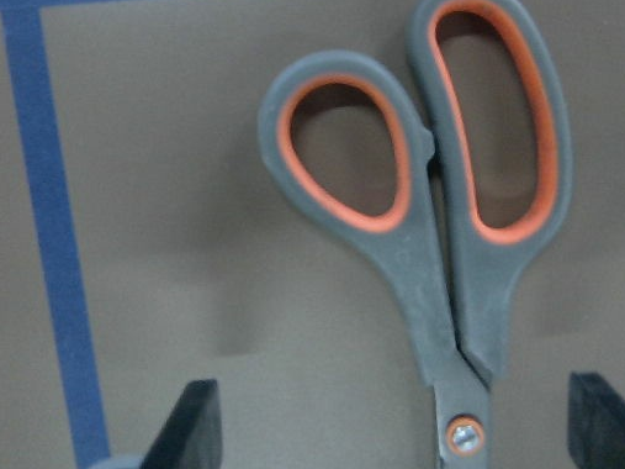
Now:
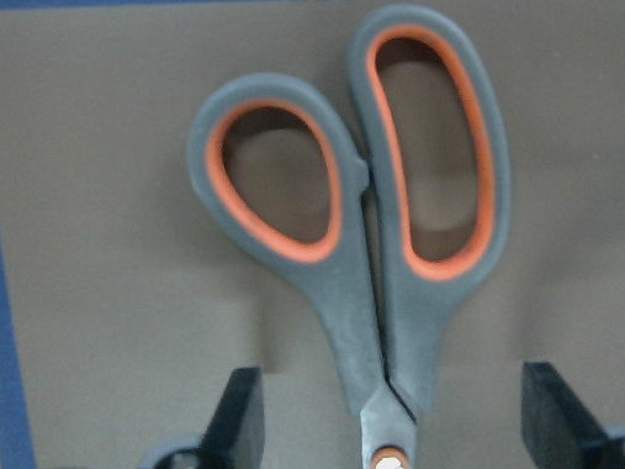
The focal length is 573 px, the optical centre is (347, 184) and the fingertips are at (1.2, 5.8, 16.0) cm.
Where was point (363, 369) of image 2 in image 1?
[436, 337]
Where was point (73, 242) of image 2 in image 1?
[146, 227]
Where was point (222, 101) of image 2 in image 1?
[292, 78]
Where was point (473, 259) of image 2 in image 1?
[539, 221]
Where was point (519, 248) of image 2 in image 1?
[581, 211]
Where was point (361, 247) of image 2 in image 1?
[430, 215]
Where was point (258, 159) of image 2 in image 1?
[323, 136]
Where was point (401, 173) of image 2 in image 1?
[465, 141]
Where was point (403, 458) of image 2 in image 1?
[478, 427]
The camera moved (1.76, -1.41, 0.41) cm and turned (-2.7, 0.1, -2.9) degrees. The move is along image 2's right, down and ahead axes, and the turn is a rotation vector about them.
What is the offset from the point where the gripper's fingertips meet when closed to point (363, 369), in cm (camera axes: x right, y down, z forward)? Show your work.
Match in image 1: (436, 337)
Lens distortion: small
Without the rotation = (436, 337) rotated by (2.7, -0.1, 2.9) degrees = (427, 313)
Shift in x = 427 - 363 = 64 px
Pixels from centre = 427 - 347 = 80 px
Depth = (focal length × move right - pixels from centre × move ahead) / shift = (573 × 1.76 - 80 × 0.41) / 64 = (1008.48 - 32.8) / 64 = 975.68 / 64 = 15.2 cm
Right of the camera = (x - centre x) × depth / focal length = (363 - 347) × 15.2 / 573 = 0.4 cm
Down from the camera = (y - centre y) × depth / focal length = (369 - 184) × 15.2 / 573 = 4.9 cm
Offset = (right, down, depth) - fingertips = (0.4, 4.9, 15.2) - (1.2, 5.8, 16.0) = (-0.8, -0.9, -0.8) cm
Between the fingers? yes
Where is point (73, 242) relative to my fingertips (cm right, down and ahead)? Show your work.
Match in image 1: (146, 227)
Lens distortion: small
Without the rotation = (146, 227) rotated by (2.7, -0.1, 2.9) degrees = (144, 190)
Shift in x = 144 - 73 = 71 px
Pixels from centre = 144 - 347 = -203 px
Depth = (focal length × move right - pixels from centre × move ahead) / shift = (573 × 1.76 - (-203) × 0.41) / 71 = (1008.48 - (-83.23)) / 71 = 1091.71 / 71 = 15.4 cm
Right of the camera = (x - centre x) × depth / focal length = (73 - 347) × 15.4 / 573 = -7.4 cm
Down from the camera = (y - centre y) × depth / focal length = (242 - 184) × 15.4 / 573 = 1.6 cm
Offset = (right, down, depth) - fingertips = (-7.4, 1.6, 15.4) - (1.2, 5.8, 16.0) = (-8.6, -4.2, -0.6) cm
Between the fingers? no
